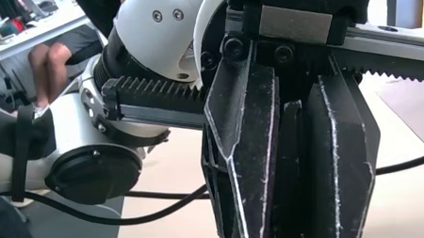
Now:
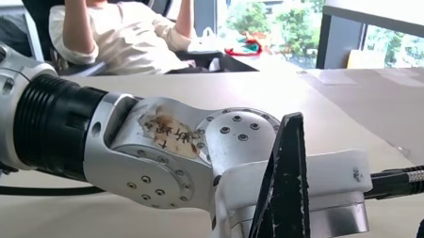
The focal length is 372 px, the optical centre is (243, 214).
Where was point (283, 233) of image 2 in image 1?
moved
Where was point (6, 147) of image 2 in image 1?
moved
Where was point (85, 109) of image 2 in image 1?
moved
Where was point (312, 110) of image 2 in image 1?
hidden
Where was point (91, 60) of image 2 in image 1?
hidden
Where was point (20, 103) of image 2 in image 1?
moved
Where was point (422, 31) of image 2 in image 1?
out of view
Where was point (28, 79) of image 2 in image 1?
moved
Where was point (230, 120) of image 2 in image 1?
out of view
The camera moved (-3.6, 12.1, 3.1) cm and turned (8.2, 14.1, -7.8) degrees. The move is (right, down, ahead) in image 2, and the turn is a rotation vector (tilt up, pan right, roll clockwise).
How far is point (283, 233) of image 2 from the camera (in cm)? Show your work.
Match in image 1: it moved, so can't triangulate
Estimated depth ≈ 7.8 cm
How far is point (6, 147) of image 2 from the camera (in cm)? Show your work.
Match in image 1: it moved, so can't triangulate
Estimated depth ≈ 21.2 cm
